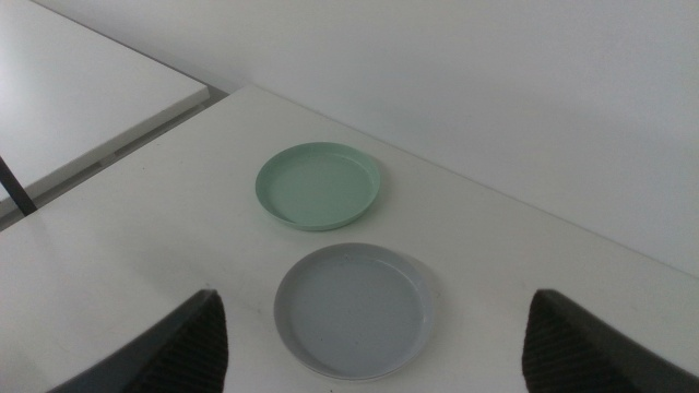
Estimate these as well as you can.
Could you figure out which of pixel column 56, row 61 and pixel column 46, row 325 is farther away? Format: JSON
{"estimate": "pixel column 56, row 61"}

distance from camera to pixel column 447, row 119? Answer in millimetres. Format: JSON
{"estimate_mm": 719}

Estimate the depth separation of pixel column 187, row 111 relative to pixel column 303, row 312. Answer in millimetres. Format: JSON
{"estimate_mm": 350}

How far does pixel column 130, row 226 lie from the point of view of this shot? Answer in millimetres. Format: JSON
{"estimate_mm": 692}

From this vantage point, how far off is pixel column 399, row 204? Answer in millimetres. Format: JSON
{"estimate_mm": 720}

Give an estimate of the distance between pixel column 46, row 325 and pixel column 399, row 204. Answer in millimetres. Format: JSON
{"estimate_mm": 472}

